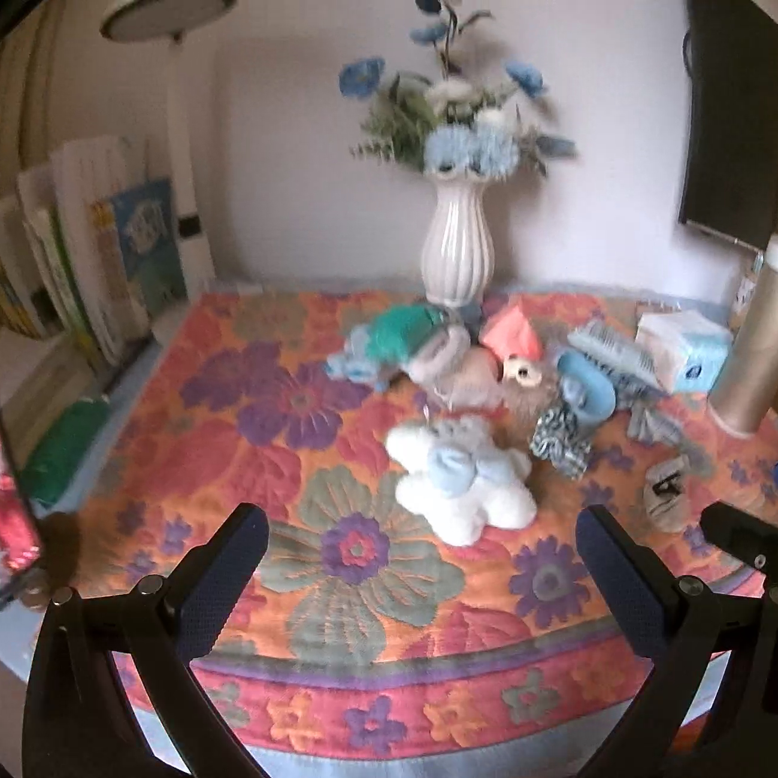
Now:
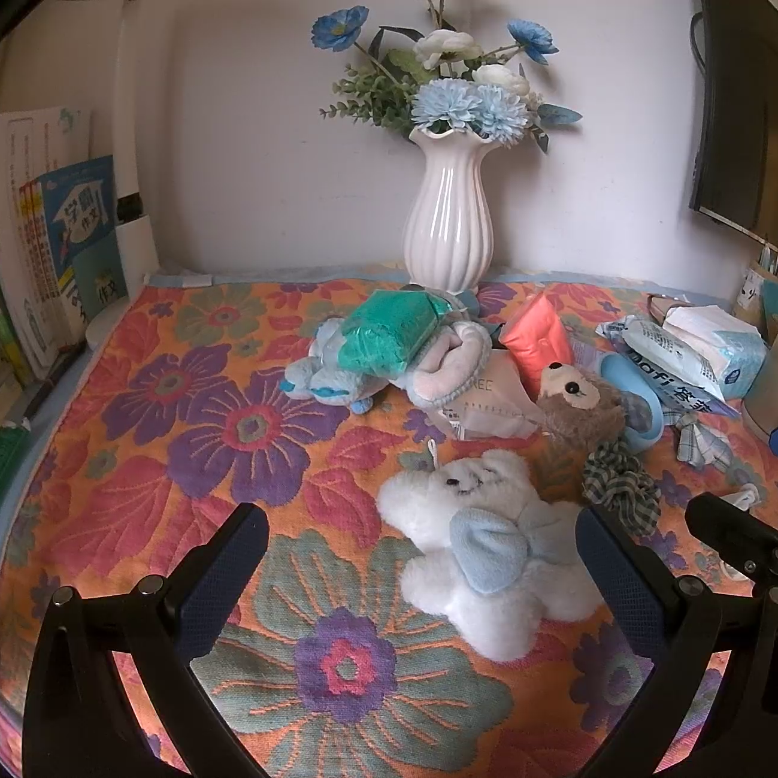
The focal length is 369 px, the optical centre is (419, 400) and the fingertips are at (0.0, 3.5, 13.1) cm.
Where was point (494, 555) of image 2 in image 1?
[452, 471]
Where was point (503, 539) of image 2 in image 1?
[459, 462]
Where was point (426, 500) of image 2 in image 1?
[416, 441]
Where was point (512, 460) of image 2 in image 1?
[479, 421]
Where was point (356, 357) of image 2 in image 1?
[376, 351]
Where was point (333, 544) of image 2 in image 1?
[355, 473]
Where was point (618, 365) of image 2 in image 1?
[575, 359]
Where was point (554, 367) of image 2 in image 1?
[512, 358]
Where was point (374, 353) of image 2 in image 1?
[387, 348]
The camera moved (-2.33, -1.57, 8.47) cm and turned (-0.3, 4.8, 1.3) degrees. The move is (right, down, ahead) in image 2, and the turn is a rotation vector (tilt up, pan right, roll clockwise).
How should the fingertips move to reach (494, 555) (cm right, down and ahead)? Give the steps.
Same point in image 1: (452, 471)
Lens distortion: too large to triangulate
Depth ~ 11.8 cm
Right of the camera ~ 2.6 cm
Down from the camera ~ 5.4 cm
Offset = (right, down, depth) - fingertips = (2.6, 5.4, 11.8) - (0.0, 3.5, 13.1) = (2.6, 1.9, -1.3) cm
Would the fingertips close on that exact spot? maybe
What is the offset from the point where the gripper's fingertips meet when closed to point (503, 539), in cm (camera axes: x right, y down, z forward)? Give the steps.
Same point in image 1: (459, 462)
Lens distortion: too large to triangulate
Depth ~ 12.1 cm
Right of the camera ~ 2.9 cm
Down from the camera ~ 4.9 cm
Offset = (right, down, depth) - fingertips = (2.9, 4.9, 12.1) - (0.0, 3.5, 13.1) = (2.9, 1.4, -1.0) cm
Would the fingertips close on that exact spot? maybe
